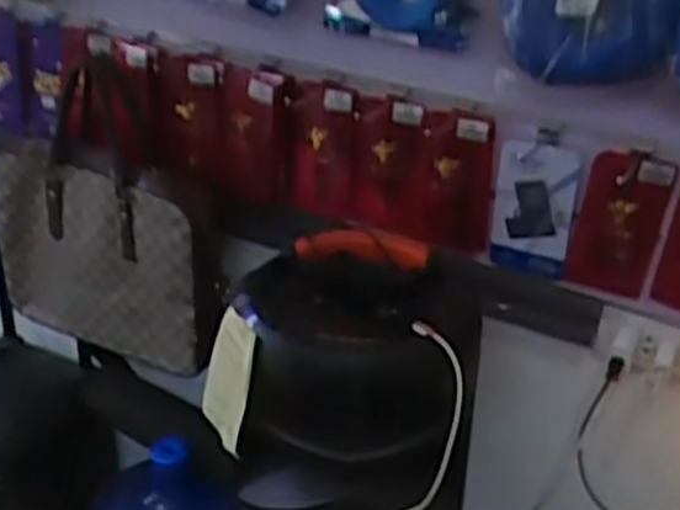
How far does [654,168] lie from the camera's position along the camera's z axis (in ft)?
3.20

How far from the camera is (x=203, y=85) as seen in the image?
0.99 metres

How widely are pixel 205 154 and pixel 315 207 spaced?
0.535ft

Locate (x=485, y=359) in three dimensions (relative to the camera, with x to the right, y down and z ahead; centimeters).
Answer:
(17.4, 12.4, 111.1)

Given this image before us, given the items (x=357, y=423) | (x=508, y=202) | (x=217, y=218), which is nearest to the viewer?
(x=357, y=423)

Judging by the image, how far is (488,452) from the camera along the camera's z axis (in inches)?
44.38

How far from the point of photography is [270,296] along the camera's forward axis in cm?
93.8

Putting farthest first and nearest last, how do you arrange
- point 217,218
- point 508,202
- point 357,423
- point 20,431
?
1. point 20,431
2. point 217,218
3. point 508,202
4. point 357,423

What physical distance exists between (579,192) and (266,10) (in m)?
0.44

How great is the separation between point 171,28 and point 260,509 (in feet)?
1.72

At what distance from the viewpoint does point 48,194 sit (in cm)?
113.4

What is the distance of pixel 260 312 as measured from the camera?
3.022 ft

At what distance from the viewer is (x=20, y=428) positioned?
53.16 inches

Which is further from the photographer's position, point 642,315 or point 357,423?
point 642,315

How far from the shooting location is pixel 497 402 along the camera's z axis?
1118 millimetres

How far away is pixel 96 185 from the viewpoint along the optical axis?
1.09 m

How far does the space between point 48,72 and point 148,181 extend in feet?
0.55

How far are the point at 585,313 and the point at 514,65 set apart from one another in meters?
0.32

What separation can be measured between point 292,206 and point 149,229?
17.4 cm

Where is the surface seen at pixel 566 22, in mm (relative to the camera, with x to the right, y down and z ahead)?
(224, -230, 919)

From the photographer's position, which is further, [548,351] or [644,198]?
[548,351]

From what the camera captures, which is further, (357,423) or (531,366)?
(531,366)

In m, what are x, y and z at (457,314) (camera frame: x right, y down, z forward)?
(0.139, 0.071, 1.103)
